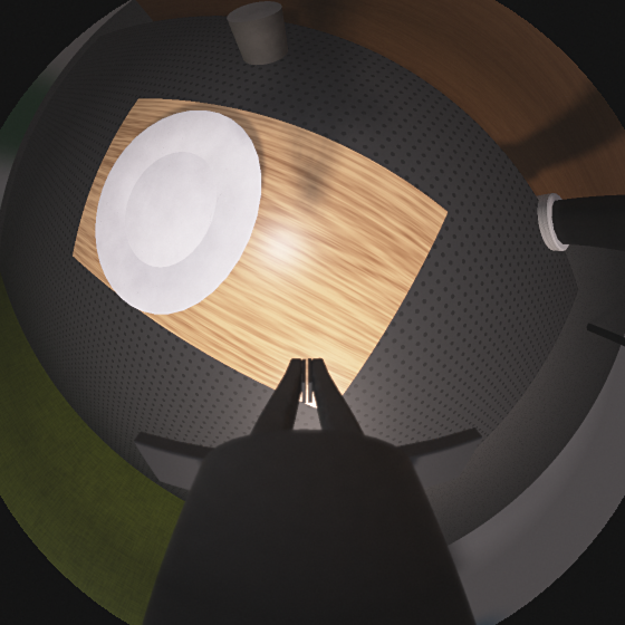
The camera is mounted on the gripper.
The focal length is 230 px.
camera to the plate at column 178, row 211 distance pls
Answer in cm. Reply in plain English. That's 19.4 cm.
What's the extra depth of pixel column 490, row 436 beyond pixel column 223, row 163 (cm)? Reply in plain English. 89.9 cm behind.
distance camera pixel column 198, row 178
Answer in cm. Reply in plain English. That's 18.6 cm.
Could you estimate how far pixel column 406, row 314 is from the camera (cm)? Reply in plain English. 22.3 cm.
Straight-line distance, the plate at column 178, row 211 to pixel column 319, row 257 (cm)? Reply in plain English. Estimated: 16.1 cm.
